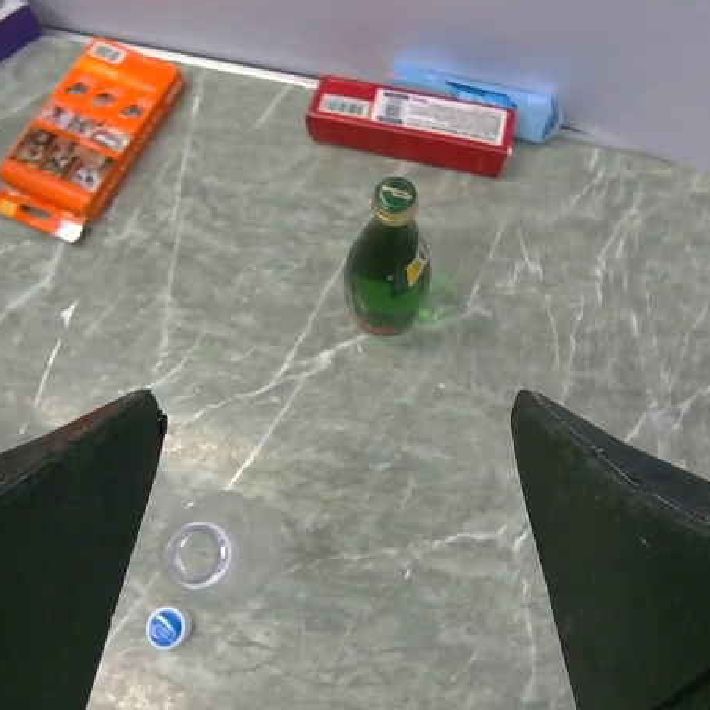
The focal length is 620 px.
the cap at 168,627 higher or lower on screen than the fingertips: lower
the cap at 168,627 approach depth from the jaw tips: 1.5 inches
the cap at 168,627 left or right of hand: left
